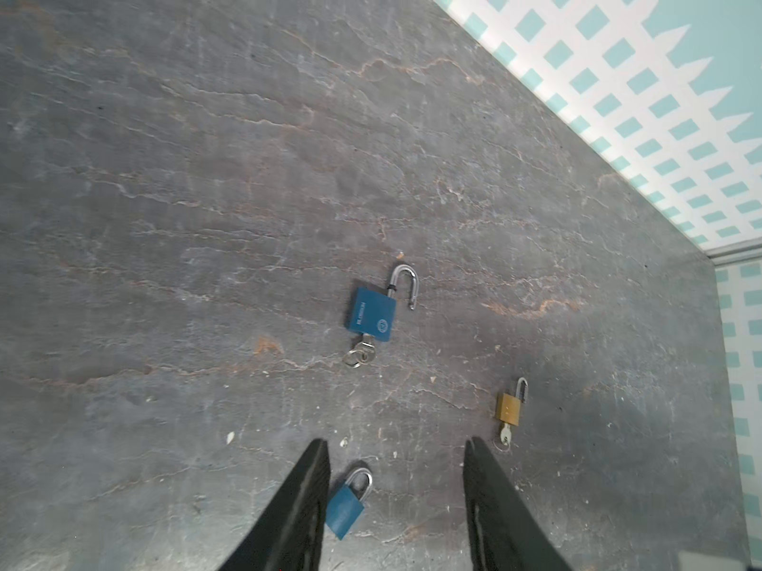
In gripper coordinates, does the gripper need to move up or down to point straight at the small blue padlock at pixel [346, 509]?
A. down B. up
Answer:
A
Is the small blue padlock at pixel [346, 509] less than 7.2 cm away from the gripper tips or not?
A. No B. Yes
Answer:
A
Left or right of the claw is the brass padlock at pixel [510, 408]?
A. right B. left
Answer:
A
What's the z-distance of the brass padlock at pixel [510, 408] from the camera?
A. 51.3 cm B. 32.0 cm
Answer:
B
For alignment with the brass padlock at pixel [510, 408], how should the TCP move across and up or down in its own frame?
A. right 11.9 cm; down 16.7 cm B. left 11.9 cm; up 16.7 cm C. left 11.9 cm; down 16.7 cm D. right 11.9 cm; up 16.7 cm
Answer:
A
